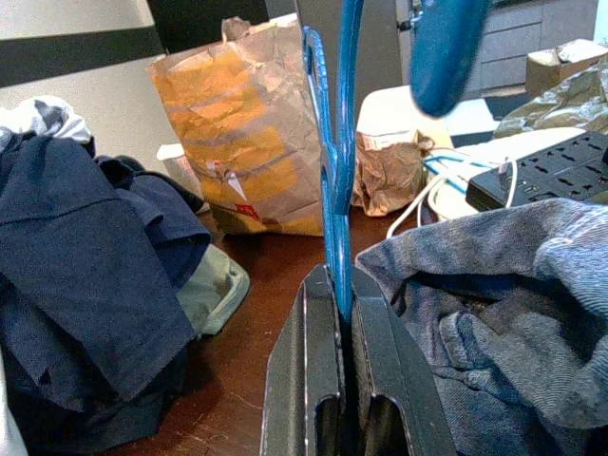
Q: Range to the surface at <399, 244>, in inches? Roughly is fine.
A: Approx. 9 inches.
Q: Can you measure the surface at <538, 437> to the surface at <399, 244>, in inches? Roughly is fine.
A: Approx. 4 inches.
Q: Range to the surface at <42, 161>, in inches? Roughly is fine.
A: Approx. 14 inches.
